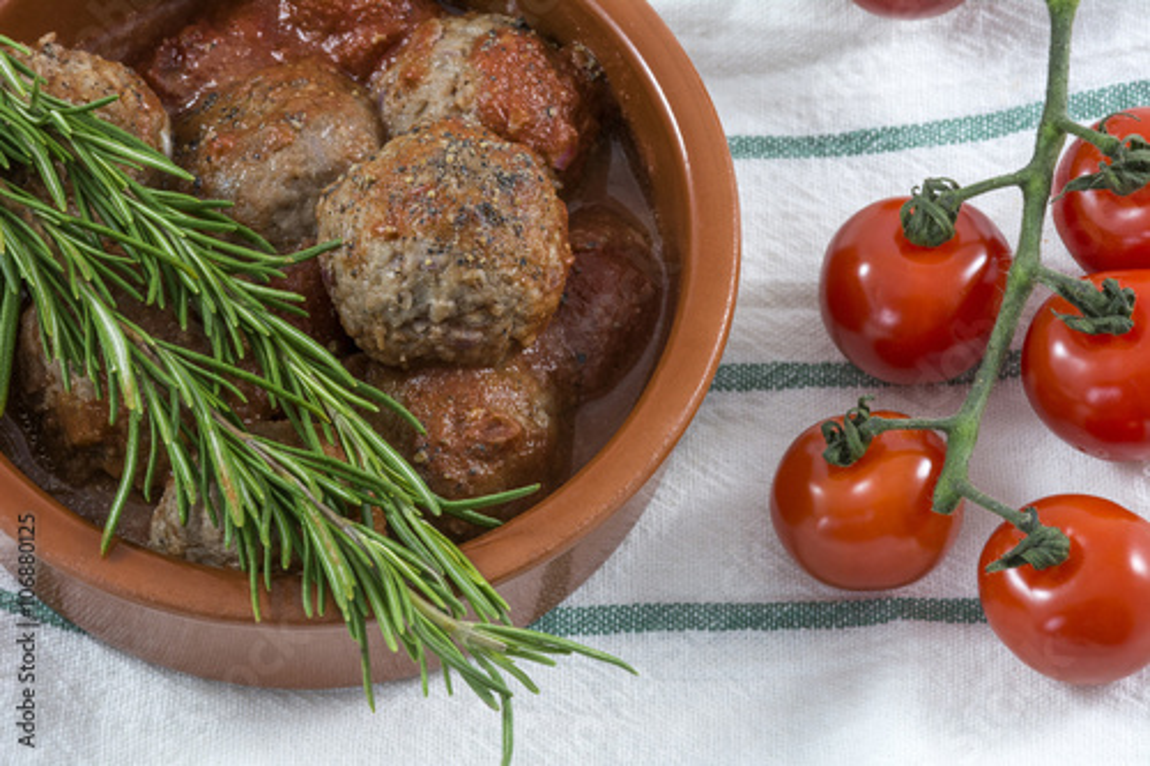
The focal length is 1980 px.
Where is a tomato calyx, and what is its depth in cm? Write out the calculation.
Position in the image: (1095, 304)
Edges: (1043, 277), (1132, 320)
Apparent size = sqrt((1132 - 1043)^2 + (320 - 277)^2) = 99 px
Real size ≈ 1.6 cm
Distance = focal length * real size / apparent size = 1980 * 1.6 / 99 = 32.0 cm
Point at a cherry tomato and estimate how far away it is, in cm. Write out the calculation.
Position in the image: (863, 509)
Edges: (771, 509), (960, 511)
Apparent size = sqrt((960 - 771)^2 + (511 - 509)^2) = 189 px
Real size ≈ 3.0 cm
Distance = focal length * real size / apparent size = 1980 * 3.0 / 189 = 31.4 cm
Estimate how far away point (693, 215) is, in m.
0.30
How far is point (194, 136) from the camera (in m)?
0.30
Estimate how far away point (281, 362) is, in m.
0.28
